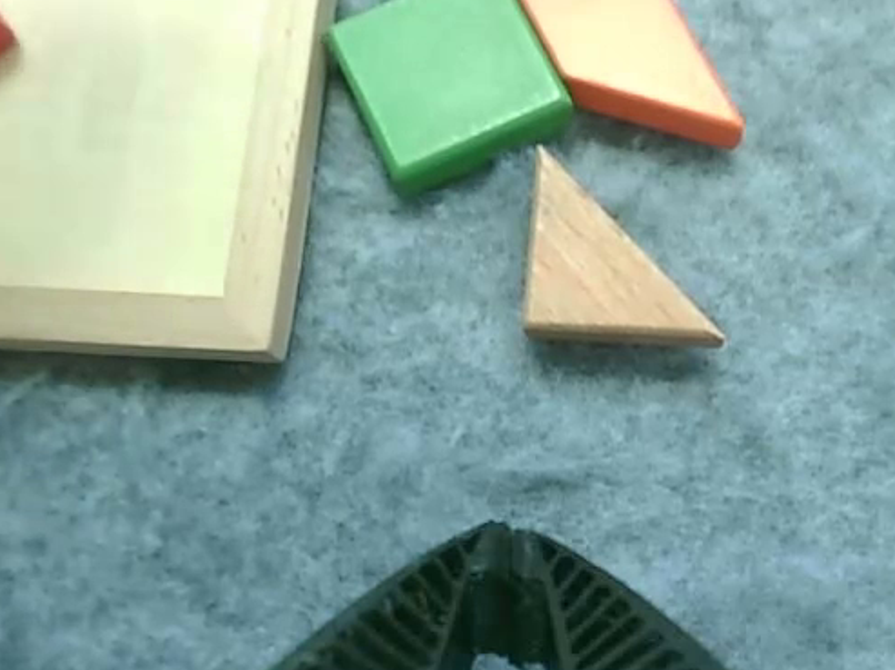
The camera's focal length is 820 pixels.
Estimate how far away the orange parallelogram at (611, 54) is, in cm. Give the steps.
Actual size: about 2.6 cm
Endpoints: (566, 81), (681, 15)
Apparent size = sqrt((681 - 566)^2 + (81 - 15)^2) = 133 px
Depth = focal length * actual size / apparent size = 820 * 2.6 / 133 = 16.0 cm
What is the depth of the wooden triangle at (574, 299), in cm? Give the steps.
Actual size: about 2.4 cm
Endpoints: (536, 337), (634, 242)
Apparent size = sqrt((634 - 536)^2 + (337 - 242)^2) = 136 px
Depth = focal length * actual size / apparent size = 820 * 2.4 / 136 = 14.5 cm
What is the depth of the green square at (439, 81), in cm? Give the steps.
Actual size: about 3.6 cm
Endpoints: (363, 117), (536, 37)
Apparent size = sqrt((536 - 363)^2 + (117 - 37)^2) = 191 px
Depth = focal length * actual size / apparent size = 820 * 3.6 / 191 = 15.5 cm
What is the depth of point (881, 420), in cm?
14.8
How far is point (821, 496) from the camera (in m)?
0.145
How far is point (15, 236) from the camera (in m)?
0.154
